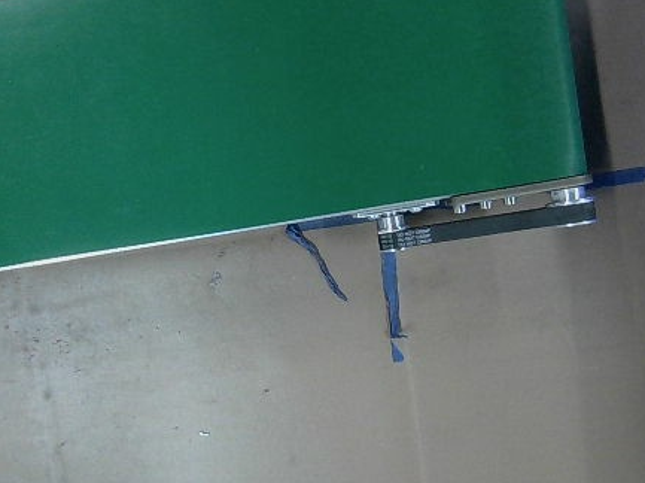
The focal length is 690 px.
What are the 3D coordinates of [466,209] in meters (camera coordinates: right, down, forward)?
(0.085, -0.019, 0.411)

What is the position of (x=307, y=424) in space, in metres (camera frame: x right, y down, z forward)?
(-0.010, 0.126, 0.472)

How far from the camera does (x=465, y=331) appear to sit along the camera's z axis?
0.468m

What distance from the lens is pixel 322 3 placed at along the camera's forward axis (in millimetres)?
391

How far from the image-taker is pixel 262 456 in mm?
473

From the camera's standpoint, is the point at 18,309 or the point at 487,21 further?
the point at 18,309

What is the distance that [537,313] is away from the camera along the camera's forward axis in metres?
0.467

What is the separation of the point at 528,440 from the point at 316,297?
174 millimetres

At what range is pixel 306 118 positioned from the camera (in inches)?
15.46

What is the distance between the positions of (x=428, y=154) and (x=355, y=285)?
11.6 centimetres

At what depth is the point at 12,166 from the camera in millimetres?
396

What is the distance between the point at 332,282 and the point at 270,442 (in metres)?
0.119

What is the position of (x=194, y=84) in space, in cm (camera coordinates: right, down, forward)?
(-7.2, -8.8, 39.3)

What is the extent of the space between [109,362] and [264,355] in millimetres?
107

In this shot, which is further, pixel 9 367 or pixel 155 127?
pixel 9 367

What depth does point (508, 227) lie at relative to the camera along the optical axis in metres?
0.400

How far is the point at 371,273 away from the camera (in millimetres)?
468

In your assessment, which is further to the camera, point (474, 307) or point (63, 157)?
point (474, 307)

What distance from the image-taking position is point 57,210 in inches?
15.59

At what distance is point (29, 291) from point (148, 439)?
130 mm

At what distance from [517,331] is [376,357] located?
9.7 centimetres
